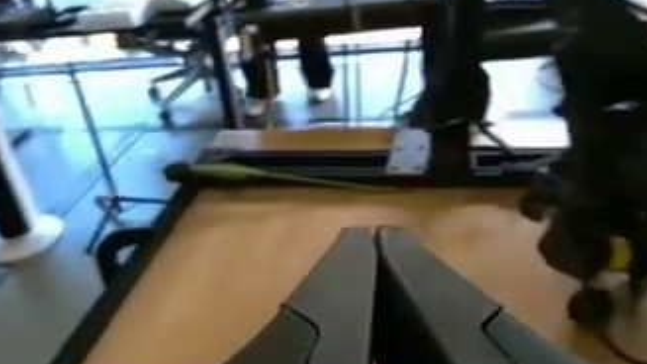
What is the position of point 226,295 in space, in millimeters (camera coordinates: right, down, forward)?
(-109, 127, 723)

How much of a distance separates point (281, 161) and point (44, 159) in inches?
96.49

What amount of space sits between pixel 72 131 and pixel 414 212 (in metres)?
2.819

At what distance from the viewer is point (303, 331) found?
0.068 meters

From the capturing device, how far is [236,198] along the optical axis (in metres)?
0.891

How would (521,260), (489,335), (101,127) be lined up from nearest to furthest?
(489,335) → (521,260) → (101,127)

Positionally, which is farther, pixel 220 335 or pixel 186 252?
pixel 186 252

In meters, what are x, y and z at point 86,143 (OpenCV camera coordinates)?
(-1.163, -0.190, 3.111)

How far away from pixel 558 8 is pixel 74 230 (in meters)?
2.313

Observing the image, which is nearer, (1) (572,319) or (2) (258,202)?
(1) (572,319)

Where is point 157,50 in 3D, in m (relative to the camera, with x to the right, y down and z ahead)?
(-0.894, -0.708, 3.396)

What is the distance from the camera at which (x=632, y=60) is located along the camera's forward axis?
1.629 feet

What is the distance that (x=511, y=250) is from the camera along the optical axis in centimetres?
73.1

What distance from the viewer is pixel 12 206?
7.723 feet

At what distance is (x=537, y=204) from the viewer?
65.8 centimetres

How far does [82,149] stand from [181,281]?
8.277 ft

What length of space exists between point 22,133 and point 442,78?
9.994 ft

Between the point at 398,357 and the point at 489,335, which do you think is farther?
the point at 398,357

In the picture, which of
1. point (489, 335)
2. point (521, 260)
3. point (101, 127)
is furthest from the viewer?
point (101, 127)

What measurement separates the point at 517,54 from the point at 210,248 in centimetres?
69.0

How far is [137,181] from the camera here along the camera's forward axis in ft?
8.956

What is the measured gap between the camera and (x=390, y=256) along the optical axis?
91mm

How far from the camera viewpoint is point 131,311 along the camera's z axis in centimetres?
71.9
